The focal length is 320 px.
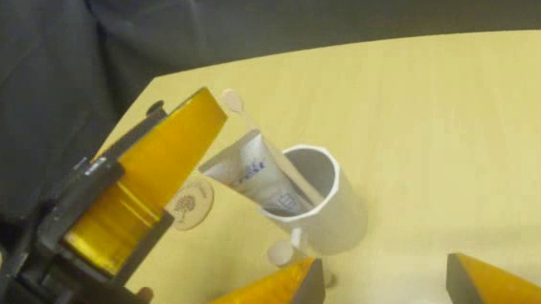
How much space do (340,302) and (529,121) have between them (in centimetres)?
31.6

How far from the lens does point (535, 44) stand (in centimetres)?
32.7

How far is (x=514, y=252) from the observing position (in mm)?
198

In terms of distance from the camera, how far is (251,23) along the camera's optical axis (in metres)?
0.656

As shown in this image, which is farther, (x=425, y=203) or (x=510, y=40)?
(x=510, y=40)

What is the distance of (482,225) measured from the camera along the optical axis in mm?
233

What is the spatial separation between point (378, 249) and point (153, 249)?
1.059ft

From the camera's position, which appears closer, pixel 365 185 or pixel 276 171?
pixel 276 171

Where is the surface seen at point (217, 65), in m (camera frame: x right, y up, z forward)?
(-0.147, 0.240, 0.760)

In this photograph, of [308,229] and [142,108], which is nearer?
[308,229]

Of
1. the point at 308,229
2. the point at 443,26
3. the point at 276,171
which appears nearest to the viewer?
the point at 276,171

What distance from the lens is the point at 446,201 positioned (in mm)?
269

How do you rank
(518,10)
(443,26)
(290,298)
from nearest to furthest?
(290,298)
(518,10)
(443,26)

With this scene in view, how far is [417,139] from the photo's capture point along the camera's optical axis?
1.106ft

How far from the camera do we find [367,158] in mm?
356

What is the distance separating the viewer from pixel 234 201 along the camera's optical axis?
41.0 cm

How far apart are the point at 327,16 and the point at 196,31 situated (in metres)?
0.381

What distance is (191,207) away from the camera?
0.433 m

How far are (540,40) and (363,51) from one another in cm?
32.8

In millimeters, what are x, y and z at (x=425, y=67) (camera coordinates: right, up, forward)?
(235, 150, 415)

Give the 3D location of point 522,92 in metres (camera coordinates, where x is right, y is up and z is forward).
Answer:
(0.321, 0.085, 0.294)

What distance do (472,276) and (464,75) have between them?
378mm

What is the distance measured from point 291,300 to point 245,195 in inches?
4.72
